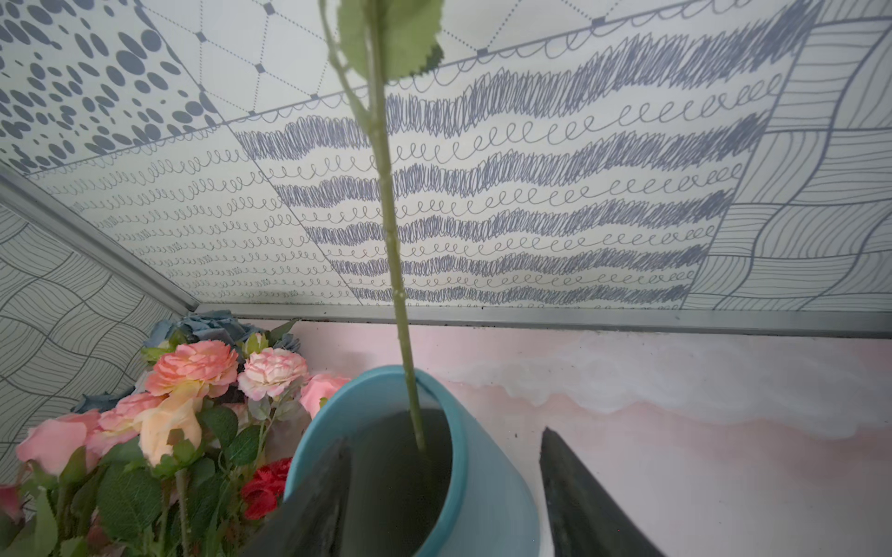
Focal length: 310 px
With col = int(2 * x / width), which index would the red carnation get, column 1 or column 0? Column 0
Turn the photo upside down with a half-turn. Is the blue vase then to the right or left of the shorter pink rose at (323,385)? Left
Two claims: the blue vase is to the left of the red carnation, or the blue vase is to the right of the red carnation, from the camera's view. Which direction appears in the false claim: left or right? Left
